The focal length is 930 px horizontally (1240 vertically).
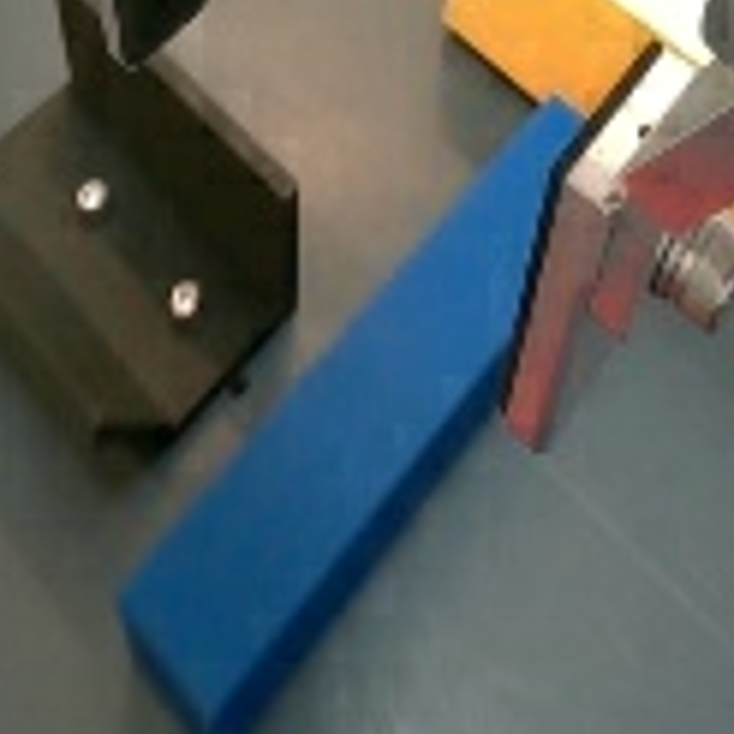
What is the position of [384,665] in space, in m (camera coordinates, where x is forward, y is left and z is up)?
(0.278, -0.005, -0.067)

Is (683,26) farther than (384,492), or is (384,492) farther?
(683,26)

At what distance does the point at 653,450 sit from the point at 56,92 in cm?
24.2

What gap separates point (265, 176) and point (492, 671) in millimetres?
132

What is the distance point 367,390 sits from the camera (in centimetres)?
27.4

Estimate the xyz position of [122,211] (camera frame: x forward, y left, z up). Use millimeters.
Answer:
(334, 90, 43)

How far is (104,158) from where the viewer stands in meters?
0.345

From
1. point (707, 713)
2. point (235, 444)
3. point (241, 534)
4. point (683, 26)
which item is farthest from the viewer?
point (683, 26)

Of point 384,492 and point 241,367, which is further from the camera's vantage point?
point 241,367

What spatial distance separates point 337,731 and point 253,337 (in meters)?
0.103

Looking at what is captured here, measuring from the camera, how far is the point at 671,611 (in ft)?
0.963

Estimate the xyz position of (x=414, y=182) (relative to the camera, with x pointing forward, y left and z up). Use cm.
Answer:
(36.0, -1.8, 5.3)

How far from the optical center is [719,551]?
0.304 m

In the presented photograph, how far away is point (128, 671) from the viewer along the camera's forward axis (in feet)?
0.884

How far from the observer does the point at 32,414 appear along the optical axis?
0.303 meters

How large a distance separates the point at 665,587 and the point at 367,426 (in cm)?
10.3

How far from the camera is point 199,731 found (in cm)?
24.7

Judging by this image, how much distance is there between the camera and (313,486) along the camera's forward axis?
0.260 meters

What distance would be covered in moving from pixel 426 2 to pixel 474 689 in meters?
0.227

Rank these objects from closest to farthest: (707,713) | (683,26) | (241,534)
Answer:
(241,534) → (707,713) → (683,26)

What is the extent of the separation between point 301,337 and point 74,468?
0.277 ft

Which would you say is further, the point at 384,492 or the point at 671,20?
the point at 671,20

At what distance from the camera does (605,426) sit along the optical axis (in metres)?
0.320
